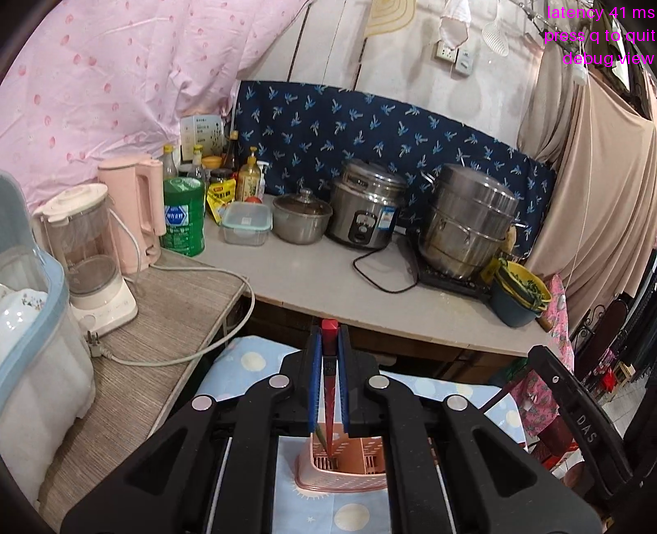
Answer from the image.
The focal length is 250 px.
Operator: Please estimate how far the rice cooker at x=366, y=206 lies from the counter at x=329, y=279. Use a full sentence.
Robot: The real-world distance between the rice cooker at x=366, y=206 and the counter at x=329, y=279 is approximately 255 mm.
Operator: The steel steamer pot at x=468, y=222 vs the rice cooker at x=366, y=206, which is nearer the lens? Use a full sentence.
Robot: Between the steel steamer pot at x=468, y=222 and the rice cooker at x=366, y=206, the one that comes first in depth is the steel steamer pot.
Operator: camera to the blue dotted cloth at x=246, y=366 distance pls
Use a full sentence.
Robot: Measured from the camera, the blue dotted cloth at x=246, y=366 is 423 mm away.
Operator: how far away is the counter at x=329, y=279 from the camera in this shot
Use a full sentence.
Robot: The distance between the lens and the counter at x=329, y=279 is 652 mm.
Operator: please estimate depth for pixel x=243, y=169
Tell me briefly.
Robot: The distance from the camera to pixel x=243, y=169 is 828 mm.
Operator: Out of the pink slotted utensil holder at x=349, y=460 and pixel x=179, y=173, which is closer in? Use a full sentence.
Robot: Looking at the pink slotted utensil holder at x=349, y=460 and pixel x=179, y=173, the camera sits closer to the pink slotted utensil holder at x=349, y=460.
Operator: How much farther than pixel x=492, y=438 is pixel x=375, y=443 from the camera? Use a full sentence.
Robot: From the viewpoint, pixel x=375, y=443 is farther than pixel x=492, y=438 by approximately 236 mm.
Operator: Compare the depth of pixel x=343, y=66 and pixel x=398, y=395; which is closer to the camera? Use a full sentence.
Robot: Measured from the camera, the closer of pixel x=343, y=66 and pixel x=398, y=395 is pixel x=398, y=395.
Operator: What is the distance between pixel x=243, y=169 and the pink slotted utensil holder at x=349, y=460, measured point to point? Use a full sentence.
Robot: The distance from pixel x=243, y=169 to the pink slotted utensil holder at x=349, y=460 is 896 mm.
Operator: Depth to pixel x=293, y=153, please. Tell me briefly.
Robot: Pixel x=293, y=153 has a depth from the camera of 972 mm.
